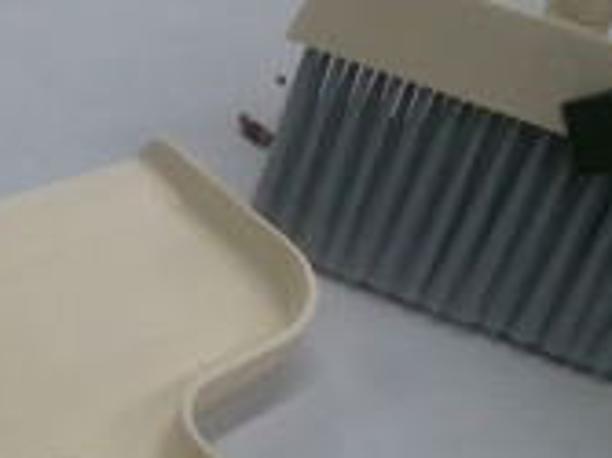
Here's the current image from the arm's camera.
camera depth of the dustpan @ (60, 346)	21.2 centimetres
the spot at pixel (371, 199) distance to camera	26.6 centimetres
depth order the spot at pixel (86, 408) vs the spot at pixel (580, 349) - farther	The spot at pixel (580, 349)
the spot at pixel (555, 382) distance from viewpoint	26.6 centimetres
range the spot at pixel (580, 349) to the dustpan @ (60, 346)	16.7 centimetres
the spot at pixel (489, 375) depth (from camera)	25.9 centimetres
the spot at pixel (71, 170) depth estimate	27.8 centimetres
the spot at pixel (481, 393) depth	25.1 centimetres
